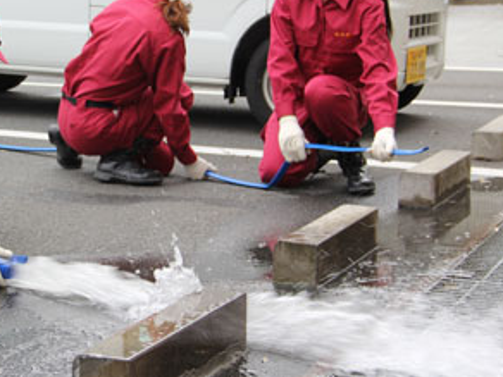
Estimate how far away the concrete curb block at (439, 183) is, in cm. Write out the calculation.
Opposite edges: (397, 200), (471, 159)
Physical size ≈ 40.8 cm
Size in pixels = √((471 − 397)² + (200 − 159)²) = 85 px
Focal length ≈ 1120 px
Depth = focal length × physical size ÷ size in pixels = 1120 × 40.8 ÷ 85 = 537.6 cm
